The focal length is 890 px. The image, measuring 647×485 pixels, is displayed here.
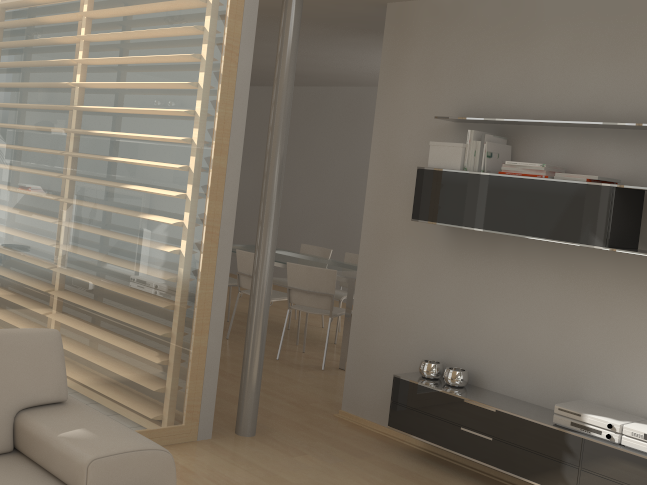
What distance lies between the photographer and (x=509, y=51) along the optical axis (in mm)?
5010

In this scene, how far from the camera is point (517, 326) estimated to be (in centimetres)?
494

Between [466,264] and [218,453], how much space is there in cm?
176

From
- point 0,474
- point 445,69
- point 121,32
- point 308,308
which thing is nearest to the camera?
point 0,474

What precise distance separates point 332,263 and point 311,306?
3.45 feet

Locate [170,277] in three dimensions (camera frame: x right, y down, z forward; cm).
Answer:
(-82, 19, 471)

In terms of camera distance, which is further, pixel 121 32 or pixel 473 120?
pixel 473 120

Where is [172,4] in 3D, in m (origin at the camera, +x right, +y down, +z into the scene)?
(-0.78, -1.23, 4.49)

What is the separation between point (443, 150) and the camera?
497 cm

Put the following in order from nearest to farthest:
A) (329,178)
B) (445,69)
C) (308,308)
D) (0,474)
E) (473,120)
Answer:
(0,474)
(473,120)
(445,69)
(308,308)
(329,178)

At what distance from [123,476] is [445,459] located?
8.85 feet

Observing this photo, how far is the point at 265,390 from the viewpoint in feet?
20.7

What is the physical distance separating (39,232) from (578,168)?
9.04ft

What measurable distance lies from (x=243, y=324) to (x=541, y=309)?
443 cm

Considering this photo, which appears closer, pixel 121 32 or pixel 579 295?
pixel 121 32

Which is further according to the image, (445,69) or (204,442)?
(445,69)

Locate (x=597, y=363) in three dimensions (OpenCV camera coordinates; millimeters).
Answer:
(1383, 609, 4611)

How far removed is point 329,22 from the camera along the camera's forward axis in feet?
21.7

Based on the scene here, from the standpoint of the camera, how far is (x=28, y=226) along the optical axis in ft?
13.5

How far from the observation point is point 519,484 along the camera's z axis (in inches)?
193

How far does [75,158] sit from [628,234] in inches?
106

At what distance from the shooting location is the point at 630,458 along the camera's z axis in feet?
13.7

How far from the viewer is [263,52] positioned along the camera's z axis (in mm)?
8723
